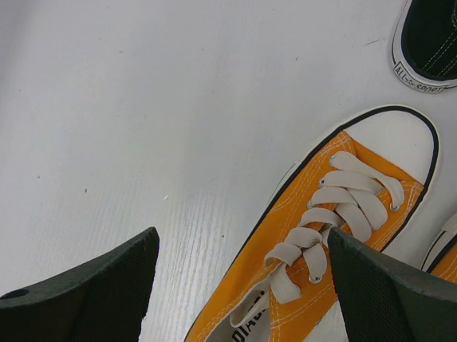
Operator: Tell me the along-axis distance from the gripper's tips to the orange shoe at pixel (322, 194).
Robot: 5 centimeters.
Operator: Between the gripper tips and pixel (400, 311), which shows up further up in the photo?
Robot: The gripper tips.
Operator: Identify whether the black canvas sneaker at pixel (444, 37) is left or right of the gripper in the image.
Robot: Right.
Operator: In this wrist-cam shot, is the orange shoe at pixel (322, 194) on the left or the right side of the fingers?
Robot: Right.
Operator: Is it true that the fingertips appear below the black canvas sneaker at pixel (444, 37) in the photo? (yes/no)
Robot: Yes.
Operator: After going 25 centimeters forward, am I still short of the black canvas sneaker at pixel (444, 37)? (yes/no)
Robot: No.
